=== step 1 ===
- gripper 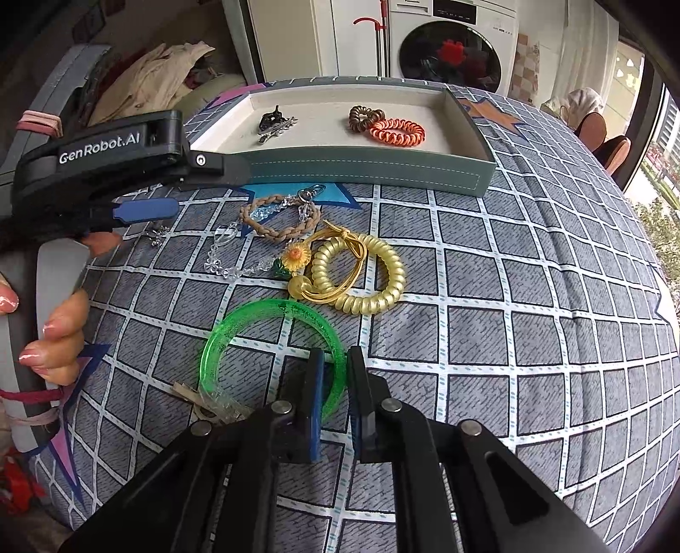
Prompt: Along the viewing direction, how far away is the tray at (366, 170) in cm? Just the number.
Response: 18.7

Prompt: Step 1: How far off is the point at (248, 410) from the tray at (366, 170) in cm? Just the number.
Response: 18.1

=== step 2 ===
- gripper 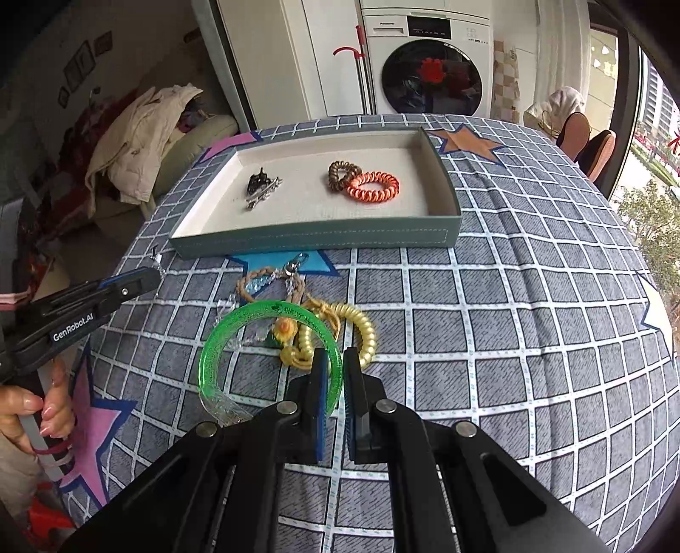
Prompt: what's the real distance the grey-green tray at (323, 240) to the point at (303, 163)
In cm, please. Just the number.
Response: 18.4

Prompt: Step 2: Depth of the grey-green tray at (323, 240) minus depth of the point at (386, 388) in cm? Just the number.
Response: 6.9

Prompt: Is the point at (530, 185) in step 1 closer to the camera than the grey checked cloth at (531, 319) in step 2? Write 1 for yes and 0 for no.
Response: 0

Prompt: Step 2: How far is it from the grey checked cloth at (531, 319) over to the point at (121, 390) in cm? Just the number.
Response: 38.3

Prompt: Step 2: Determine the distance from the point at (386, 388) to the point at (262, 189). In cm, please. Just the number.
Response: 27.3

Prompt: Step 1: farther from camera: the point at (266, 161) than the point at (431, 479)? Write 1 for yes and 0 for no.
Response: 1

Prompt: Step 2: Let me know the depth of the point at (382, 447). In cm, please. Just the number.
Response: 6.4

